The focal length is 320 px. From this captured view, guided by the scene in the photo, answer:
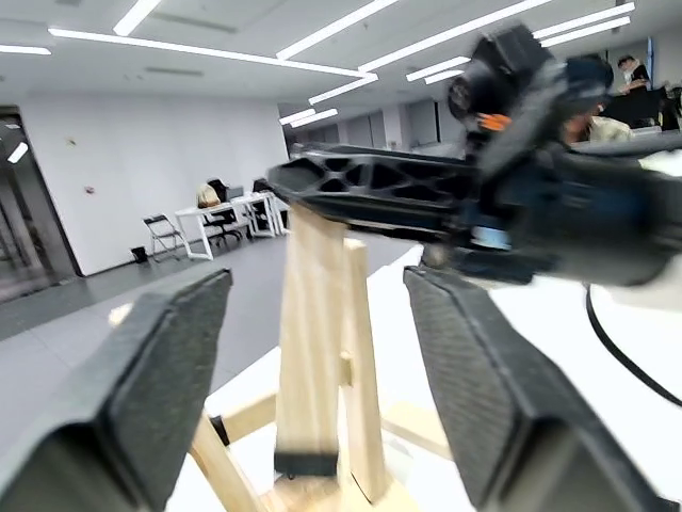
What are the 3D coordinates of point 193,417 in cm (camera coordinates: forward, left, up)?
(7.5, 3.3, -3.5)

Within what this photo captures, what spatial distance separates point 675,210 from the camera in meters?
0.124

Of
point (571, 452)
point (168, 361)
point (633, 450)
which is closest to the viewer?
point (571, 452)

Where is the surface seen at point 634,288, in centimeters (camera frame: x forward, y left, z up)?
(14.5, -13.4, -1.0)

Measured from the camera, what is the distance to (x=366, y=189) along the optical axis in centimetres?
12.6

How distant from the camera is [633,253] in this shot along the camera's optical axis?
0.431 feet

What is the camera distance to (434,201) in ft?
0.422

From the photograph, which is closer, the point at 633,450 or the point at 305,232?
the point at 305,232

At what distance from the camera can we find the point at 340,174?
0.128 meters

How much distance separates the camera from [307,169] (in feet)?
0.434

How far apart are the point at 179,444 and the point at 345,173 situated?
103 mm

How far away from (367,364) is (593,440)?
0.196m

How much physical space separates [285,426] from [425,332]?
0.089 meters

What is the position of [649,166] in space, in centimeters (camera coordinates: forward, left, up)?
(14.6, -14.3, 4.5)

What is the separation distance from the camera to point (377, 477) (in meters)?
0.270

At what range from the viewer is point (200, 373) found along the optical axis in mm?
79

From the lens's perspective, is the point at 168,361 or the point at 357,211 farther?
the point at 357,211

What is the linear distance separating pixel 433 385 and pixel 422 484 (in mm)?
279

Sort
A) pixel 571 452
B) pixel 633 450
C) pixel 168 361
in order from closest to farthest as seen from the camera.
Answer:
pixel 571 452
pixel 168 361
pixel 633 450

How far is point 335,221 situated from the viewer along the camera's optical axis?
12.9cm

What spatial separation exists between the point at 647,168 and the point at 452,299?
0.441 ft

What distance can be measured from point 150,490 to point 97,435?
20 mm

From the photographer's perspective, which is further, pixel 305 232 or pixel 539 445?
pixel 305 232
